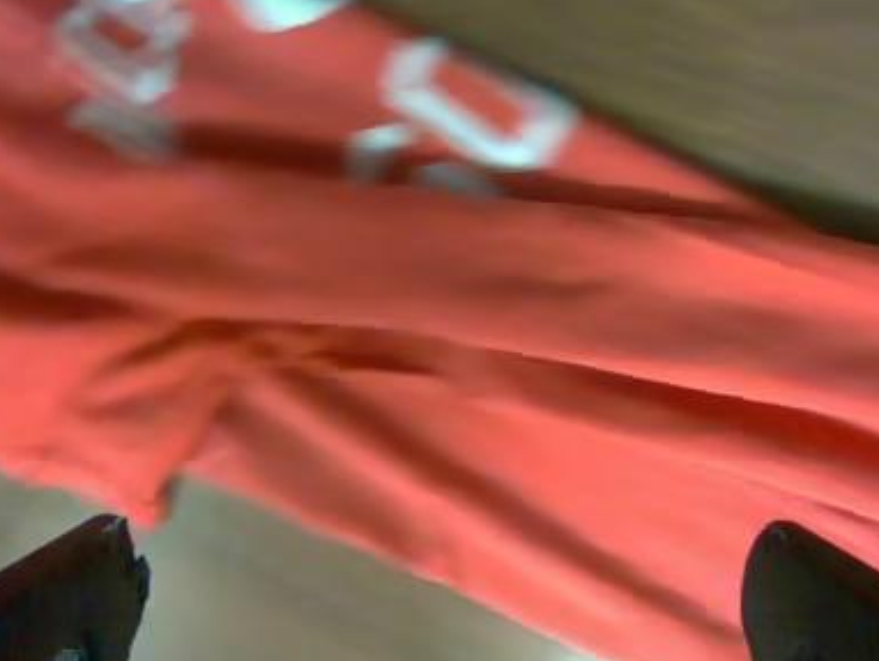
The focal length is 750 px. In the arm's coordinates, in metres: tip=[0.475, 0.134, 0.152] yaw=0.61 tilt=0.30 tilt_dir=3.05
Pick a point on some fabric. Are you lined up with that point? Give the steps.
Fabric: pixel (247, 252)
Going straight down, the gripper lands at: (554, 281)
Error right in the picture ≈ -0.109 m
Error up in the picture ≈ 0.004 m
Picture right, in the arm's axes = (cos(yaw), sin(yaw)) = (cos(0.61), sin(0.61)) = (0.820, 0.573)
Picture up, in the arm's axes = (-sin(yaw), cos(yaw)) = (-0.573, 0.820)
Move = error right × picture right + error up × picture up = -0.109 × (0.820, 0.573) + 0.004 × (-0.573, 0.820) = (-0.092, -0.059) m
Goal = tip + move = (0.475, 0.134) + (-0.092, -0.059) = (0.383, 0.075) m
Distance to move = √((-0.092)² + (-0.059)²) = 0.109 m
Lined up (within 0.02 m)? 0.109 ≥ 0.02, so no
